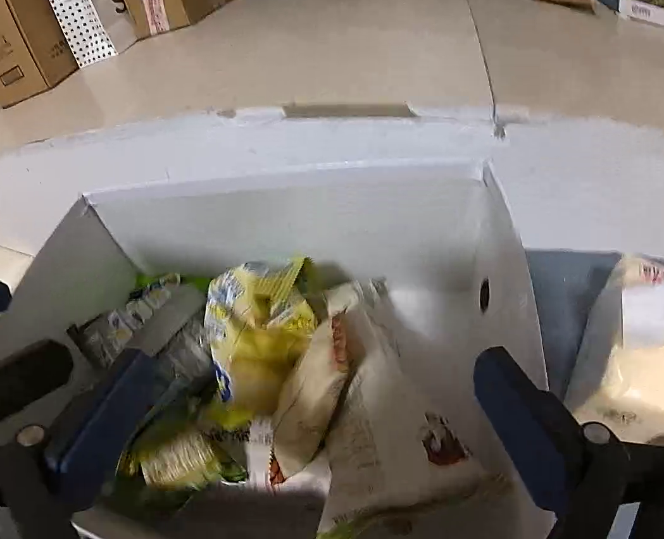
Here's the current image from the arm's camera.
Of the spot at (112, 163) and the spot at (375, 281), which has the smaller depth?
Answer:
The spot at (375, 281), by the look of it.
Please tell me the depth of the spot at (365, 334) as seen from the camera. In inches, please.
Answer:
That's 7.5 in.
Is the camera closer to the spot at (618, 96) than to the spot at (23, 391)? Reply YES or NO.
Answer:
NO.
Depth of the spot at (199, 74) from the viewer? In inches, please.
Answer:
I'd say 13.1 in.
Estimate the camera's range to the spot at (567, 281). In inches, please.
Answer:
10.5 in, roughly.
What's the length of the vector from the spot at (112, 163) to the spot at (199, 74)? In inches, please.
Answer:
The distance is about 4.9 in.
